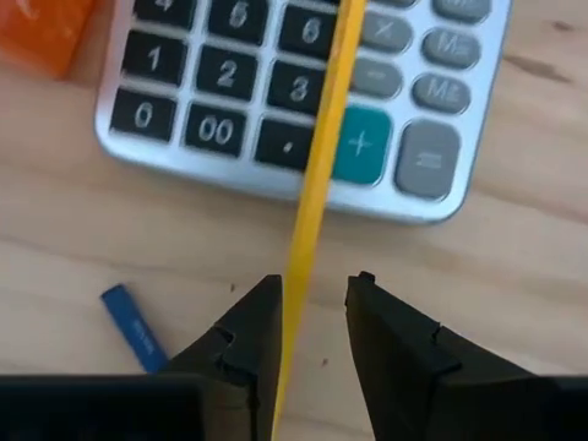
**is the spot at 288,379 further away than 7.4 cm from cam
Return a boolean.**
true

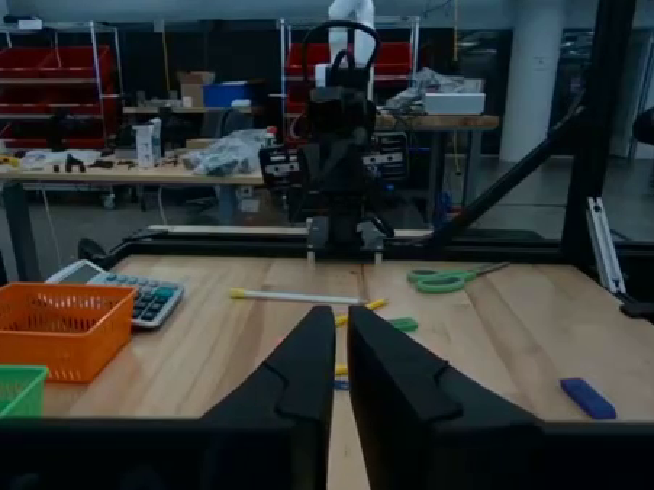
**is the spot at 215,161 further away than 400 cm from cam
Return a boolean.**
false

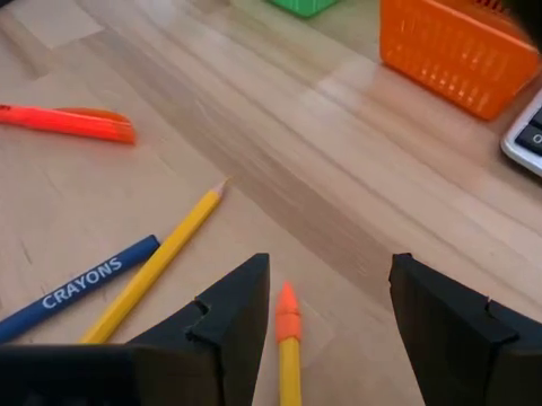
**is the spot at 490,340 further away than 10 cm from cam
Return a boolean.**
false

